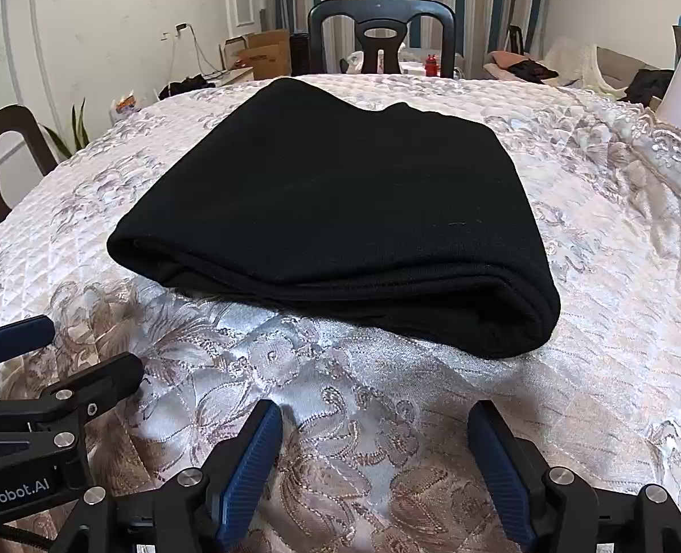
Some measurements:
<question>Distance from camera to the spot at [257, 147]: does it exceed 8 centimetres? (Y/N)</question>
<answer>Y</answer>
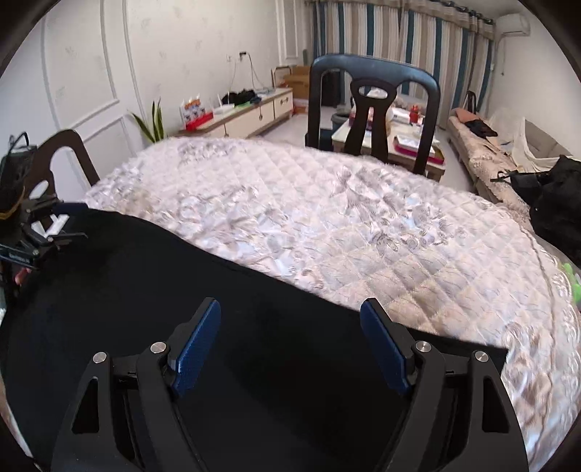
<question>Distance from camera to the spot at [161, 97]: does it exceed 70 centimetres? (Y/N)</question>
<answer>Y</answer>
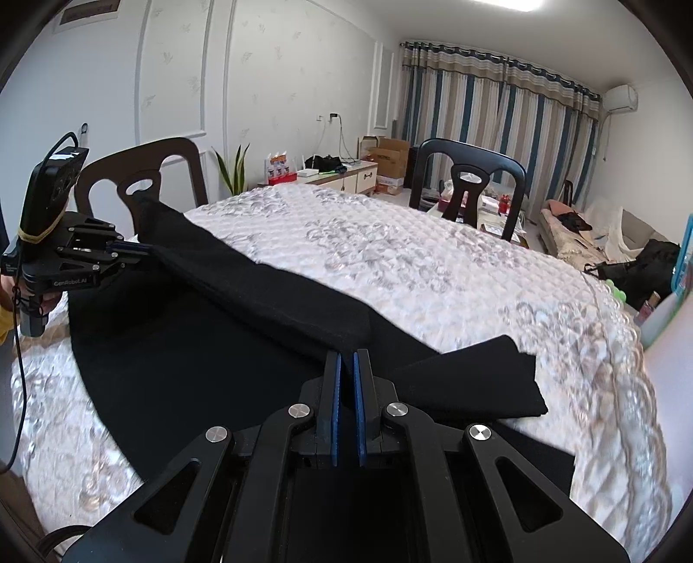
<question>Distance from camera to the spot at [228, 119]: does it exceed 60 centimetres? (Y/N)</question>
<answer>Y</answer>
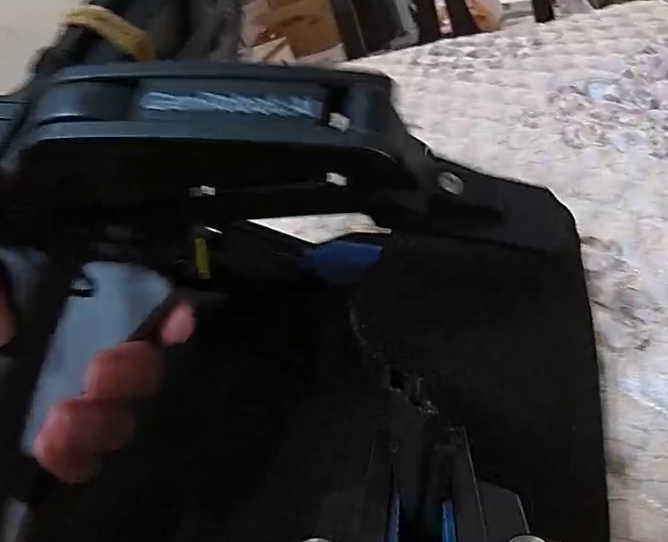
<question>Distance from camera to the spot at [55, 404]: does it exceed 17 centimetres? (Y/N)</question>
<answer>N</answer>
